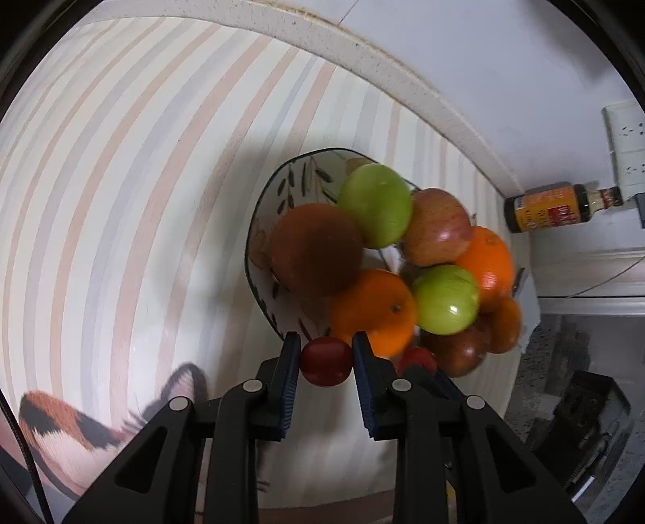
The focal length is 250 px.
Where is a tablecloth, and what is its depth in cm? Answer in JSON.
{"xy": [121, 202], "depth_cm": 12.4}
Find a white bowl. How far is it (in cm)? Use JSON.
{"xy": [282, 181], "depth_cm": 15.1}
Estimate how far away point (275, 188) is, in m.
0.148
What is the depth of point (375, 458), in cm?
20.5
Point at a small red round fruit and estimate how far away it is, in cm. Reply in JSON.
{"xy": [325, 362], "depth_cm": 10.6}
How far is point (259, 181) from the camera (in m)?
0.169
